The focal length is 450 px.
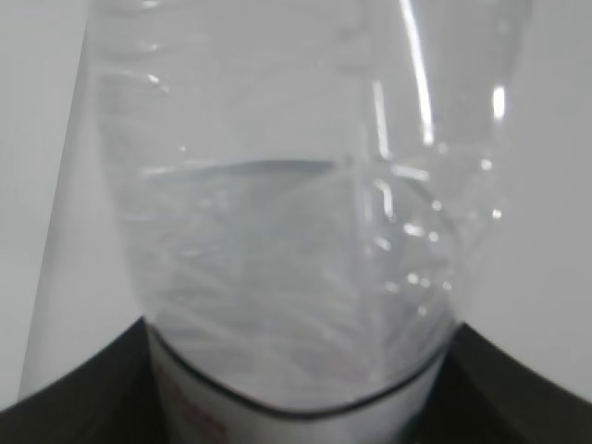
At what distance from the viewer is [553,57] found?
31.4 cm

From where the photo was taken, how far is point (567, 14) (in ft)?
1.02

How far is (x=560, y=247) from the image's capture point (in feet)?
0.96

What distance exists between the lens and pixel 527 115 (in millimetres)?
313
